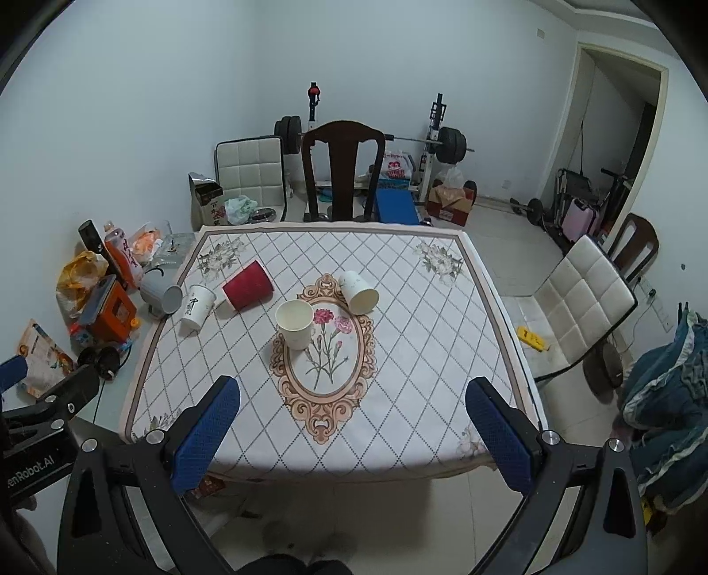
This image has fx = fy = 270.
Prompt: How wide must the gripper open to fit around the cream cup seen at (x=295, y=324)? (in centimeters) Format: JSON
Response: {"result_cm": 7.0}

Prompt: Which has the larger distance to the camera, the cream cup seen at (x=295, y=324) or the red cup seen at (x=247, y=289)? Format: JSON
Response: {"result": "red cup"}

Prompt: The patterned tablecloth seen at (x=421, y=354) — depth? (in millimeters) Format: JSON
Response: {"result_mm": 572}

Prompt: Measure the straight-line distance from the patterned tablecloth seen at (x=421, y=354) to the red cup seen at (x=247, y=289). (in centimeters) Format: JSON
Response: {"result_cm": 41.4}

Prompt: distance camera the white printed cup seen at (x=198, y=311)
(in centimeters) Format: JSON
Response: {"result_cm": 55.6}

